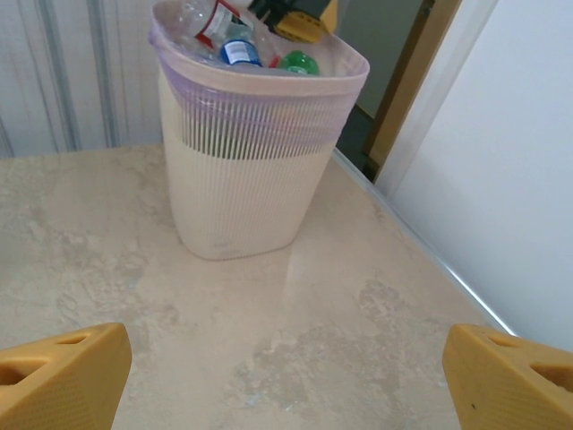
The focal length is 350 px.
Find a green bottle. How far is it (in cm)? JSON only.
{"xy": [297, 62], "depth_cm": 48.0}
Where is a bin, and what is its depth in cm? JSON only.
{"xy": [249, 139], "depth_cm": 39.5}
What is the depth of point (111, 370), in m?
0.086
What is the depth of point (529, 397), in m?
0.062
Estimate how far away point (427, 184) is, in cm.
74.5
